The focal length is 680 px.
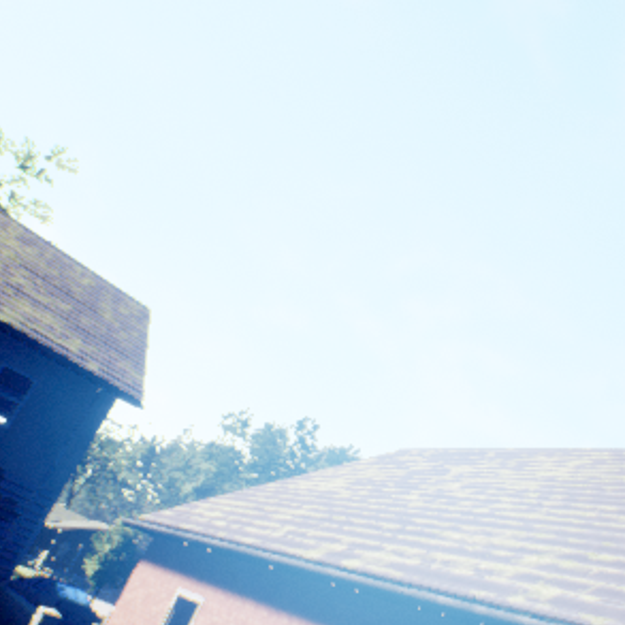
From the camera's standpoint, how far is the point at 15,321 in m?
20.6

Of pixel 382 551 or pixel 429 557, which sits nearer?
pixel 429 557

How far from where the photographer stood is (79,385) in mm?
21160

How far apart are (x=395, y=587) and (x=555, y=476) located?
206 inches

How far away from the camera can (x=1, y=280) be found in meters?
21.9

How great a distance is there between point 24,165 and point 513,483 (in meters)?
30.9

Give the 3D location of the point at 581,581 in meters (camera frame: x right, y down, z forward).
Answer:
(2.53, 2.55, 5.84)

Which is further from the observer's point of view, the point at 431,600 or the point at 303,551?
the point at 303,551

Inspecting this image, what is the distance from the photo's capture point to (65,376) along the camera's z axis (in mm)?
21000

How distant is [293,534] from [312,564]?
6.30 feet

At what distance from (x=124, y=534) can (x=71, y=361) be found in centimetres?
2991

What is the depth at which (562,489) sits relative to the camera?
972 cm

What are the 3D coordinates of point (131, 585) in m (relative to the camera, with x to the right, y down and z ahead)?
(-3.28, 5.12, 12.62)

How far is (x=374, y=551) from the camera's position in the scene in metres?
8.15

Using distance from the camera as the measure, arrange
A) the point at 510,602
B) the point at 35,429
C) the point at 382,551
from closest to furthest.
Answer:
the point at 510,602
the point at 382,551
the point at 35,429

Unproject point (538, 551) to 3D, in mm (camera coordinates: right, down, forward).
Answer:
(2497, 2663, 6964)

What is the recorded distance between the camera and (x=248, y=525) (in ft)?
36.0

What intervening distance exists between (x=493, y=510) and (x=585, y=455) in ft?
13.4

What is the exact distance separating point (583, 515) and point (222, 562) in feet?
18.4

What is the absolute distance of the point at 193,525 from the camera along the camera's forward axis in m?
11.8

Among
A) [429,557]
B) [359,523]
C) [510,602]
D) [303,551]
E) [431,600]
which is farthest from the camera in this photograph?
[359,523]

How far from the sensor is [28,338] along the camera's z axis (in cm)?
2026

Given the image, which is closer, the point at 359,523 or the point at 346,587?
the point at 346,587
